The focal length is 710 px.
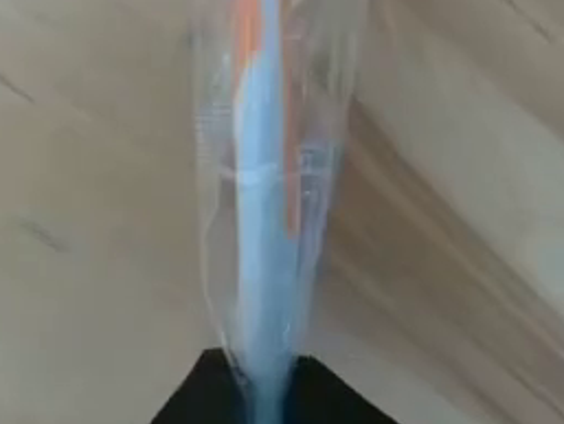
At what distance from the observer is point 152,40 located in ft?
0.34

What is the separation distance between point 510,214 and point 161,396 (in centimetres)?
6.4

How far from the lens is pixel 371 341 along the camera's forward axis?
11.9cm

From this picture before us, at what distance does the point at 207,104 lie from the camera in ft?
0.35

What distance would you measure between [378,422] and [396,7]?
5.7 cm

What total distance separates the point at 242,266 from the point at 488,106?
0.141ft

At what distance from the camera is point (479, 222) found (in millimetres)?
114

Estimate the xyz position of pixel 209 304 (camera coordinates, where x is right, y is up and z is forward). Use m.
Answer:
(-0.012, -0.015, 0.115)

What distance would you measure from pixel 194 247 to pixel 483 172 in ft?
0.15

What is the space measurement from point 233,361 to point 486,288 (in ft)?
0.14

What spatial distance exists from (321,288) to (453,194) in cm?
2.5

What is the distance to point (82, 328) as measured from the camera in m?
0.12

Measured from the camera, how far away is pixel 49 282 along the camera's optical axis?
0.367ft

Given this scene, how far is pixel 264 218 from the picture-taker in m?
0.11

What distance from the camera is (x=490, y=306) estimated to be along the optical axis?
11.9 cm

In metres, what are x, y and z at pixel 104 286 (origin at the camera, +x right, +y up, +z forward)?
(-0.029, -0.012, 0.113)

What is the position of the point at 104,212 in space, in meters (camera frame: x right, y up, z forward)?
(-0.028, 0.000, 0.109)

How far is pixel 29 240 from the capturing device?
0.11m
